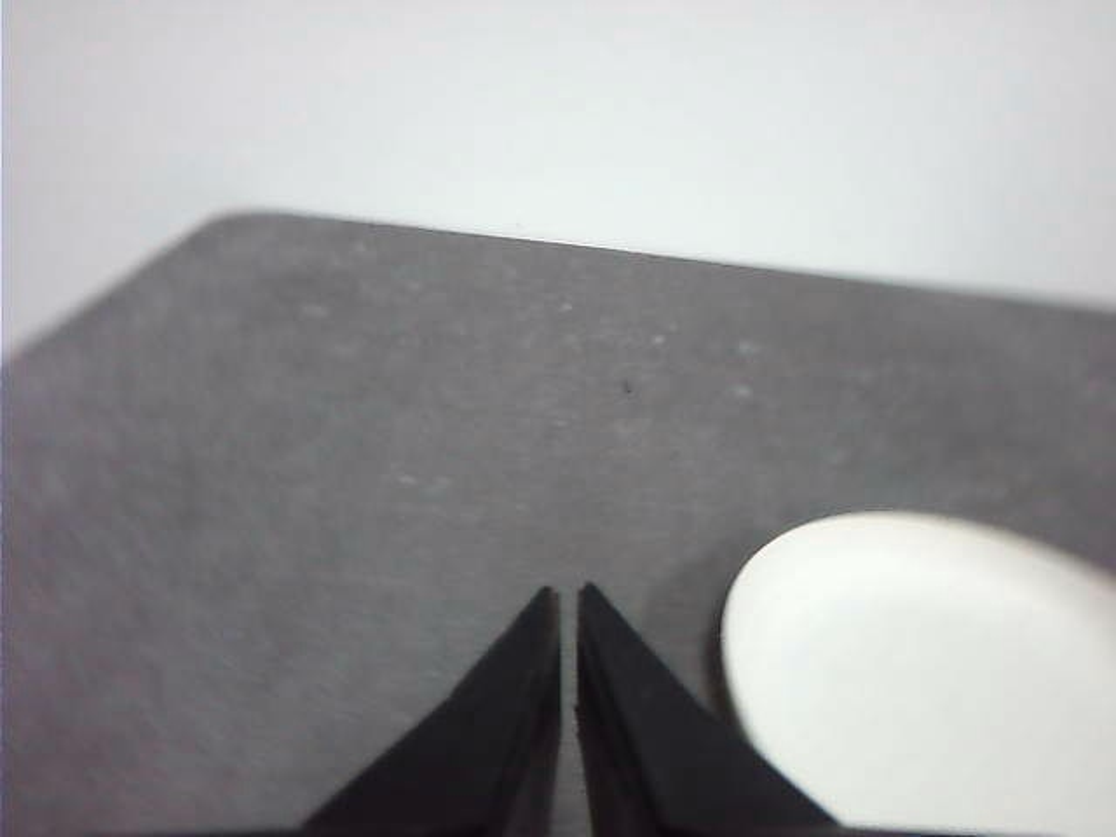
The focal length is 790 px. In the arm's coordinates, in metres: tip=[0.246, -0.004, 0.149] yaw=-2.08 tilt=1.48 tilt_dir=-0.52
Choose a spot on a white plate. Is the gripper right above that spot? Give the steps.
White plate: at (919, 661)
Where the gripper would land: below the image
Error right in the image ~ 0.151 m
Error up in the image ~ 0.139 m
Image right, in the arm's axes = (cos(yaw), sin(yaw)) = (cos(-2.08), sin(-2.08)) = (-0.487, -0.873)
Image up, in the arm's axes = (-sin(yaw), cos(yaw)) = (0.873, -0.487)
Move = error right * image right + error up * image up = 0.151 * (-0.487, -0.873) + 0.139 * (0.873, -0.487) = (0.048, -0.200) m
New position = tip + move = (0.246, -0.004) + (0.048, -0.200) = (0.294, -0.204) m
Distance to move = sqrt(0.048**2 + (-0.200)**2) = 0.206 m
Lined up (within 0.02 m)? 0.206 >= 0.02, so no
